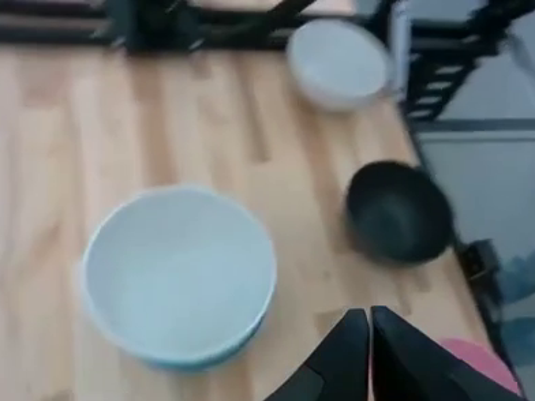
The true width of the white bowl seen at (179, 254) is 0.151 metres.
